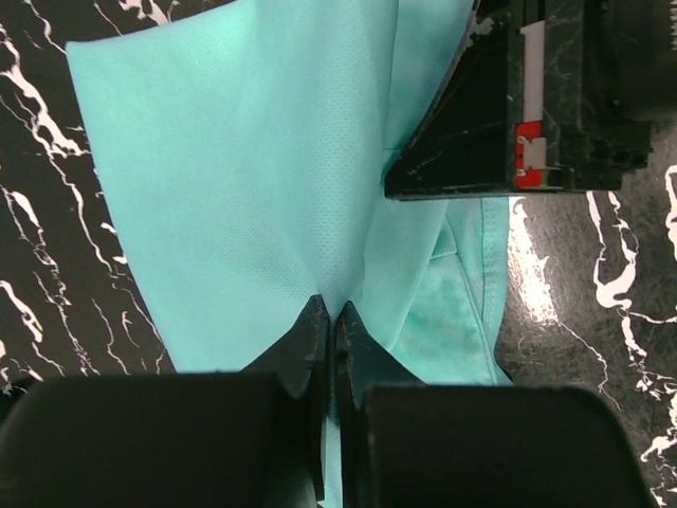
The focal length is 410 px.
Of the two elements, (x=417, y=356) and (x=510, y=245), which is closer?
(x=510, y=245)

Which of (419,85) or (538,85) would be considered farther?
(419,85)

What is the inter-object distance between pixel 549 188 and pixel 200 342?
0.23m

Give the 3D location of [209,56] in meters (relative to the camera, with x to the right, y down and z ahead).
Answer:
(-0.070, -0.108, 0.220)

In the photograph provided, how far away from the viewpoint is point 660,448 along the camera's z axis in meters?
0.24

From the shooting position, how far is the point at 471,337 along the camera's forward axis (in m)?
0.23

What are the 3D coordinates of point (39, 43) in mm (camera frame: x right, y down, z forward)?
(-177, -126, 241)

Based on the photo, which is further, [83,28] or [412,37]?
[83,28]

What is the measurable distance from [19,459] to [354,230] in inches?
4.87

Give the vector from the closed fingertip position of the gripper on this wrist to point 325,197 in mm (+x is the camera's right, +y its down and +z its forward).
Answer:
(-3, -40, -5)

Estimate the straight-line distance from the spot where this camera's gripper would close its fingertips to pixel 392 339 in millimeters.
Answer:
97

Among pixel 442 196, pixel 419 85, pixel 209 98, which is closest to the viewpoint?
pixel 442 196

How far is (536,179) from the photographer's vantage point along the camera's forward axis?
5.00 inches

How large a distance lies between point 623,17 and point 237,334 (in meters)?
0.24

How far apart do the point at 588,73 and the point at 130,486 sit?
13.9 centimetres

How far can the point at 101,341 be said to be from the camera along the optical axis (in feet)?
0.98

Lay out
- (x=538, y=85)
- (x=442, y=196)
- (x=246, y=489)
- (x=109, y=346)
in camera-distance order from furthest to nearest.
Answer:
(x=109, y=346)
(x=442, y=196)
(x=538, y=85)
(x=246, y=489)

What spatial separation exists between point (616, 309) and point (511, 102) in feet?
0.49

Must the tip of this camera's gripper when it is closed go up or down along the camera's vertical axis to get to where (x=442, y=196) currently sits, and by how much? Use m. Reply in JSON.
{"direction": "up", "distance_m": 0.046}

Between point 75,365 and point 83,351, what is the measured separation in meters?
0.02

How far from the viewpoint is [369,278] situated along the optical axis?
0.23 meters

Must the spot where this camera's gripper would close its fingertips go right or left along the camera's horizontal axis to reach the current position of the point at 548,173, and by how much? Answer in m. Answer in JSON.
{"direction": "right", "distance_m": 0.067}

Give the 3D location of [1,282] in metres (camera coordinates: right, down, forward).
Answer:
(-0.251, 0.018, 0.303)

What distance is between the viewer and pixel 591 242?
0.21 m

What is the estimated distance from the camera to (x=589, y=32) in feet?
0.37

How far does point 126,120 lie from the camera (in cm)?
24.1

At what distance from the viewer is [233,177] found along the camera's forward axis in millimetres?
234
